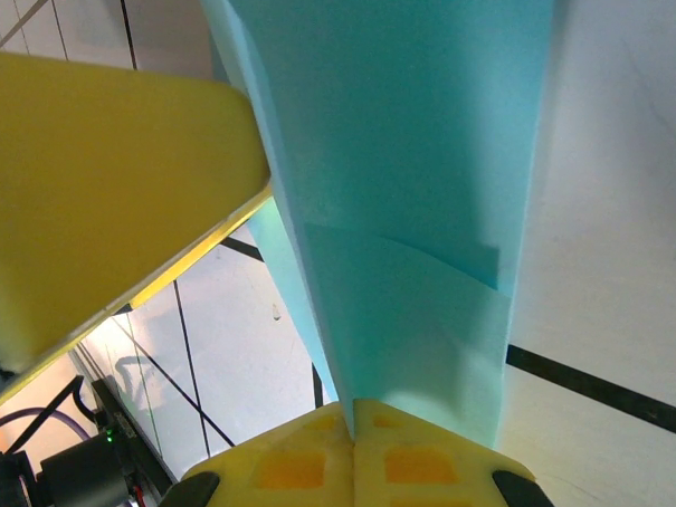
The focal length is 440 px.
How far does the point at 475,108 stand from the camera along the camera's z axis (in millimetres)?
65

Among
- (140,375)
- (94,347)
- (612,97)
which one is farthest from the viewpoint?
(94,347)

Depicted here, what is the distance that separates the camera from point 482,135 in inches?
2.58

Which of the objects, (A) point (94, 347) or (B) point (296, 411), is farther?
(A) point (94, 347)

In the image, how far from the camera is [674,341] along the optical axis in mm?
55

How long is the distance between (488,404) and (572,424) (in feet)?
0.05

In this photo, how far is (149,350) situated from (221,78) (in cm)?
19.6

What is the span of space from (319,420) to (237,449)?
0.053 ft

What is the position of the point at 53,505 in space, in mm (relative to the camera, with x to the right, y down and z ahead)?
(-216, 191, 330)

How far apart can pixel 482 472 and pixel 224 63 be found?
112 mm

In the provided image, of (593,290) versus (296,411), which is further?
(296,411)

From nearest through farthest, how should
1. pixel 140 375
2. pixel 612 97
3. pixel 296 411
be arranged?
pixel 612 97, pixel 296 411, pixel 140 375

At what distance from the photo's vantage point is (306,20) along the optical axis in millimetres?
80

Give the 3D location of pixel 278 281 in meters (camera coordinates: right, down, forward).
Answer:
(-0.017, 0.008, 0.124)

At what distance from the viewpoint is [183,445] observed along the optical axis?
10.28 inches

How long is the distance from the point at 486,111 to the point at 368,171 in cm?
2.4

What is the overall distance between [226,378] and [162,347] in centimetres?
8.0

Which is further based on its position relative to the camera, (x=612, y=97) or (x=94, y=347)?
(x=94, y=347)

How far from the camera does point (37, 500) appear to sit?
1.084 feet

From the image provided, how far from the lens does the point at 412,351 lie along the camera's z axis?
0.285 feet

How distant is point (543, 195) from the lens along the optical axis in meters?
0.06

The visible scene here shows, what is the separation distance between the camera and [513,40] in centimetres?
5.9

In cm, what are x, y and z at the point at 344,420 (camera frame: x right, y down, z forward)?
(0.1, 3.0, 8.0)
